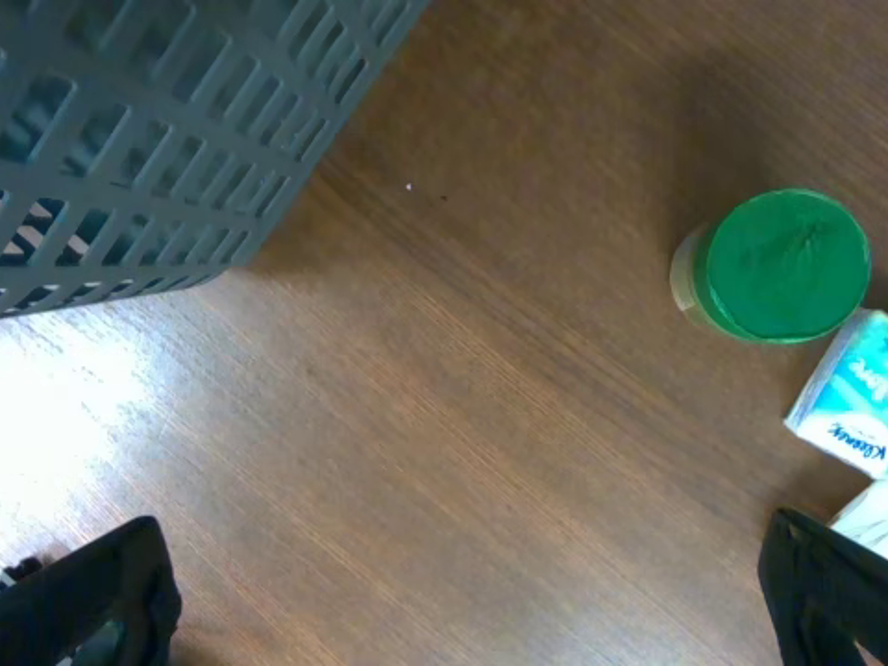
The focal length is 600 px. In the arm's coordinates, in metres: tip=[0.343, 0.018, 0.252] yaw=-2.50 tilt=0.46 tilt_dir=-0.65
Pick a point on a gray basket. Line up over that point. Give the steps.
Gray basket: at (108, 128)
Spot straight below the gripper: (529, 383)
Gap right in the picture ≈ -0.125 m
Gap up in the picture ≈ 0.095 m
Picture right, in the arm's axes = (cos(yaw), sin(yaw)) = (cos(-2.50), sin(-2.50)) = (-0.801, -0.598)
Picture up, in the arm's axes = (-sin(yaw), cos(yaw)) = (0.598, -0.801)
Move = gap right × picture right + gap up × picture up = -0.125 × (-0.801, -0.598) + 0.095 × (0.598, -0.801) = (0.157, -0.001) m
Goal = tip + move = (0.343, 0.018) + (0.157, -0.001) = (0.500, 0.017) m
Distance to move = √(0.157² + (-0.001)²) = 0.157 m
Lined up already (within 0.02 m)? 0.157 ≥ 0.02, so no
